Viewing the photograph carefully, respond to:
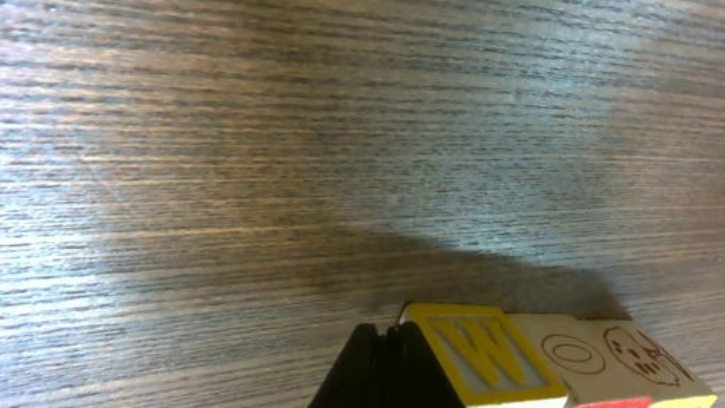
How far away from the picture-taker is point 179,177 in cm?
7.9

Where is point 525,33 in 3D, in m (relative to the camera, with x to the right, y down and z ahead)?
(0.031, -0.033, 0.083)

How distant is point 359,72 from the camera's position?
78 millimetres

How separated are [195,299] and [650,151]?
4.40 inches

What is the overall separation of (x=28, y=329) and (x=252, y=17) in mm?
69

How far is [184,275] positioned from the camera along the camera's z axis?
0.089 metres

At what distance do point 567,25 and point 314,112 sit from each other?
0.053 metres

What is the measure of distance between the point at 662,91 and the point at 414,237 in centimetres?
6.8

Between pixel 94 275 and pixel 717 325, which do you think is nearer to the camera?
pixel 94 275

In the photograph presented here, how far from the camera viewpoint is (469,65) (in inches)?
3.27

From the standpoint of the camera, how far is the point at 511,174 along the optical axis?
3.90 inches

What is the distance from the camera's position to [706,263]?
141 millimetres

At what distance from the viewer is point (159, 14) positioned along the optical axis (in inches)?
2.60

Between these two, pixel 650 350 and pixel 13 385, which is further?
pixel 650 350

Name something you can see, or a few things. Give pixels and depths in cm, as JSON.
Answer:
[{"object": "end cube", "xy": [491, 351], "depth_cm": 10.7}]

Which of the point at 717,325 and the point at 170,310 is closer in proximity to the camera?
the point at 170,310

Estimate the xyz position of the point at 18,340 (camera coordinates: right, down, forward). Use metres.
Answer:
(-0.062, 0.025, 0.086)

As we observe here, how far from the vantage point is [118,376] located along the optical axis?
0.315 ft
